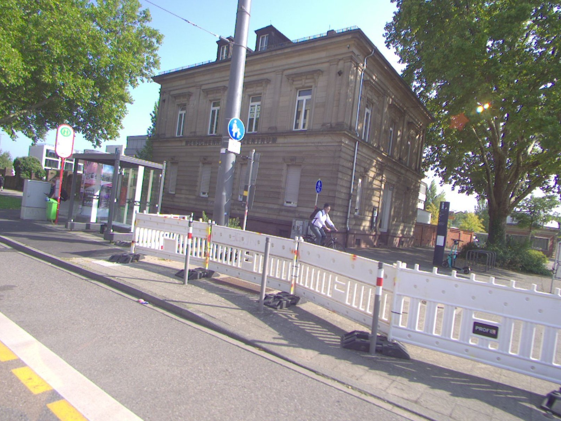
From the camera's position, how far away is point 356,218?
60.0 ft

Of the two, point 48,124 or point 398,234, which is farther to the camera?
point 48,124

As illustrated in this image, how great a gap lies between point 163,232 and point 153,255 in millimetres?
622

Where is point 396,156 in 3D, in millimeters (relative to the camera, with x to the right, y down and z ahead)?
(7513, -3342, 22226)

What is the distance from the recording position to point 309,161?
57.0 ft

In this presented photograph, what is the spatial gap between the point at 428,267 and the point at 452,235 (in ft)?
72.4

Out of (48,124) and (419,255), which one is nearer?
(419,255)

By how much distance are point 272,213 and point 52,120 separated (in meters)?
21.4

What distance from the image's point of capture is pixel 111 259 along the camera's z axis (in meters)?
7.72

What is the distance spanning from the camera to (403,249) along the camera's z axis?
22461mm

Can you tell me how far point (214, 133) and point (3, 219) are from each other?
476 inches

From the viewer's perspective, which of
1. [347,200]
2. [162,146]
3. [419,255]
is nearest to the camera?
[347,200]

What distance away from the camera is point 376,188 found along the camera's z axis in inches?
780

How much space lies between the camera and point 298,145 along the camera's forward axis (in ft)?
58.8

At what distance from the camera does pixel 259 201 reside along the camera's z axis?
19.2m

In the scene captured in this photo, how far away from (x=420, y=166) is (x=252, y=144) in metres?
13.9

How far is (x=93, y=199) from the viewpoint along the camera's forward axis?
522 inches

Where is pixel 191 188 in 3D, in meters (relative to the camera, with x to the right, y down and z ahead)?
(-5.81, -1.41, 23.04)

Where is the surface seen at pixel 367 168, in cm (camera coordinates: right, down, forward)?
(471, -215, 1859)

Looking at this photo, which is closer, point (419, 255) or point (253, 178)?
point (253, 178)

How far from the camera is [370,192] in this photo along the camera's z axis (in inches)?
760

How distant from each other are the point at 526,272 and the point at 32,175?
4770cm

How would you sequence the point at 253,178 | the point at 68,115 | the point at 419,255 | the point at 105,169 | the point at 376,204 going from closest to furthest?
the point at 253,178 < the point at 105,169 < the point at 419,255 < the point at 376,204 < the point at 68,115
